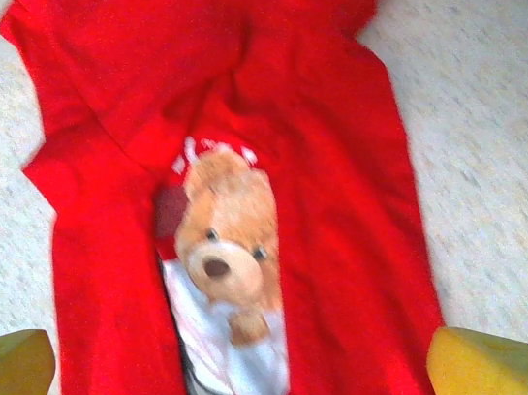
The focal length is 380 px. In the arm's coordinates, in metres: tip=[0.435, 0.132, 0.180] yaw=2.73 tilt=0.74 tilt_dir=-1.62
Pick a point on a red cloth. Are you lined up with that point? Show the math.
Red cloth: at (139, 59)
Going straight down, the gripper lands at: (315, 315)
Offset right in the image ≈ -0.129 m
Offset up in the image ≈ 0.202 m
Image right, in the arm's axes = (cos(yaw), sin(yaw)) = (cos(2.73), sin(2.73)) = (-0.916, 0.400)
Image up, in the arm's axes = (-sin(yaw), cos(yaw)) = (-0.400, -0.916)
Move = offset right × image right + offset up × image up = -0.129 × (-0.916, 0.400) + 0.202 × (-0.400, -0.916) = (0.037, -0.237) m
Target = tip + move = (0.435, 0.132) + (0.037, -0.237) = (0.472, -0.105) m
Distance to move = √(0.037² + (-0.237)²) = 0.240 m
Lined up (within 0.02 m)? 0.240 ≥ 0.02, so no
